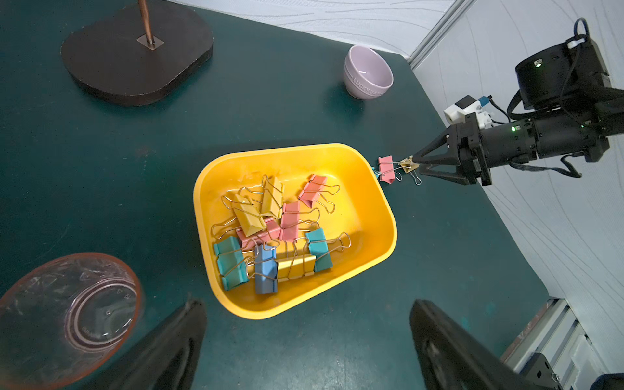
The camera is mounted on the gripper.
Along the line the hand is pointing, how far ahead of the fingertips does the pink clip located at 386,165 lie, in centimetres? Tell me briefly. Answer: 34.0cm forward.
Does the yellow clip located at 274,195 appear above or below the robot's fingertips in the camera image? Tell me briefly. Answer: The yellow clip located at 274,195 appears above the robot's fingertips in the camera image.
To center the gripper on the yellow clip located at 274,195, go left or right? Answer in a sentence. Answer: Pretty sure it's left.
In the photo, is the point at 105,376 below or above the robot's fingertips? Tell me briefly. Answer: In the photo, the point at 105,376 is below the robot's fingertips.
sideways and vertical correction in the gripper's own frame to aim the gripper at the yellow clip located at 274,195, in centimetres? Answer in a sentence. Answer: The gripper should go 4.6cm left and 5.4cm down.
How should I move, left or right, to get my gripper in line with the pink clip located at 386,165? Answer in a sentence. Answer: I'm going with right.
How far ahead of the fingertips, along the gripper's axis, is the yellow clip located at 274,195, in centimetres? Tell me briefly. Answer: About 19.9cm.
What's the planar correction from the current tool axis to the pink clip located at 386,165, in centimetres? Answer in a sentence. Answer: It's 15.4cm right and 6.9cm down in the gripper's frame.
